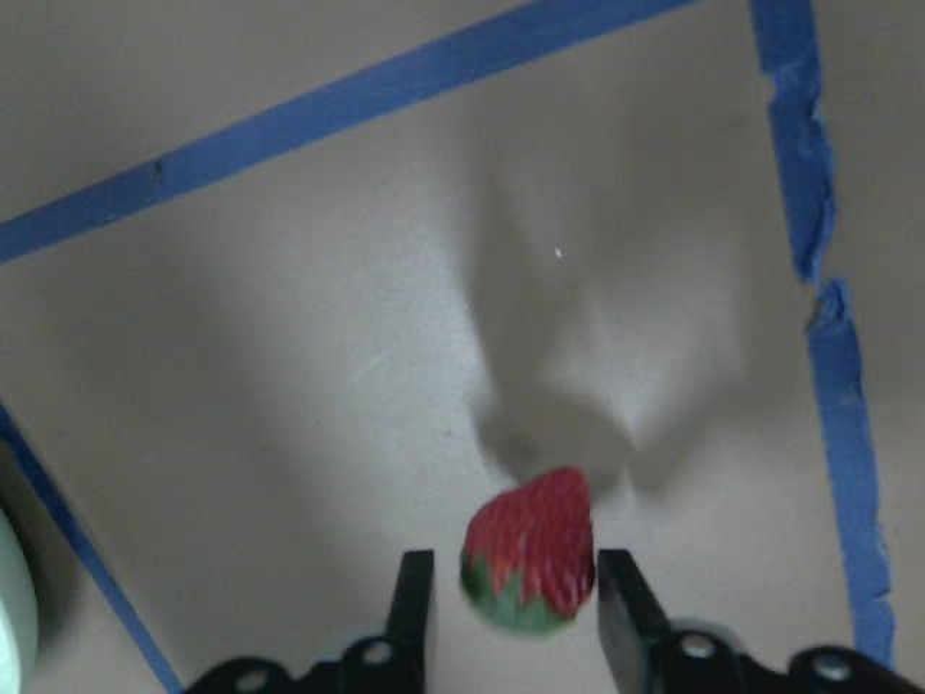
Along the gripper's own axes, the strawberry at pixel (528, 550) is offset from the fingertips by 0.1 centimetres to the right, 1.7 centimetres up and 1.7 centimetres back.
